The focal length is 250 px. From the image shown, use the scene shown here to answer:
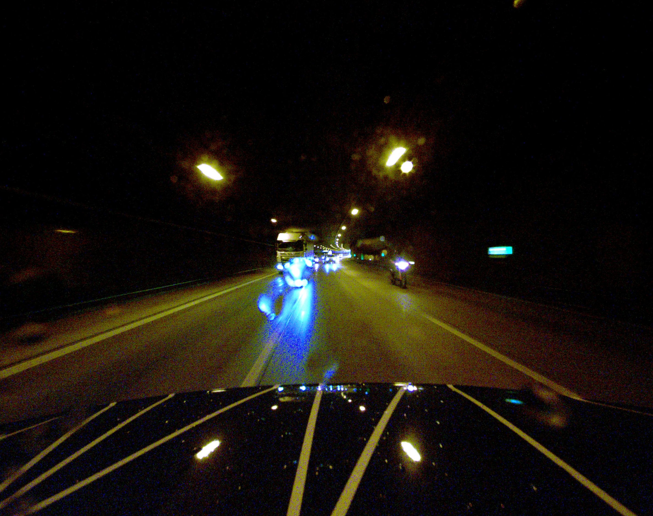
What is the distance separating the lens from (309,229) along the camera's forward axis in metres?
30.8

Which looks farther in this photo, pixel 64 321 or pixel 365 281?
pixel 365 281

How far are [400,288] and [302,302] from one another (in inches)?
205

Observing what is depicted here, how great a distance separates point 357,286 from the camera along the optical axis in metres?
13.0

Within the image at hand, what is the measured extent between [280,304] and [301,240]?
45.8 feet

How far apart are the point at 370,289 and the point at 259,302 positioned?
5127 millimetres

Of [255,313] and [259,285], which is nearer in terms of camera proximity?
[255,313]

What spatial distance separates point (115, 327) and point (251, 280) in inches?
458

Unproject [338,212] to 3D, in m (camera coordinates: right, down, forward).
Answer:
(0.98, -3.65, 20.25)

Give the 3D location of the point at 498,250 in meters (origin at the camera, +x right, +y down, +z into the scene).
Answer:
(7.27, -0.31, 10.68)

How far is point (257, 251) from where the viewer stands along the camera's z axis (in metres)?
32.2

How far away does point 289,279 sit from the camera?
17.9 metres

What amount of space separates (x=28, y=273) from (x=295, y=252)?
16.4 meters

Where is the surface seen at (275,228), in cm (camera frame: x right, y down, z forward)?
(-566, -328, 2780)

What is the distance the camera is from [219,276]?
2010 centimetres

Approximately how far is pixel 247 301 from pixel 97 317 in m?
4.49

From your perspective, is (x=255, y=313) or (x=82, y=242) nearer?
(x=255, y=313)

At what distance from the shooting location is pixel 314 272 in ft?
83.1

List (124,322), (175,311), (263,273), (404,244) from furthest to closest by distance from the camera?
(263,273) > (404,244) > (175,311) > (124,322)

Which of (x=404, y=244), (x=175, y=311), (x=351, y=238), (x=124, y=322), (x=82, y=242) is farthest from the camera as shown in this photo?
(x=351, y=238)

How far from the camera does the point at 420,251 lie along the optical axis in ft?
63.9

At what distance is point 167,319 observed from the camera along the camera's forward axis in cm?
710

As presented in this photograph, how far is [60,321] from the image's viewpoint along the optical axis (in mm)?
6841
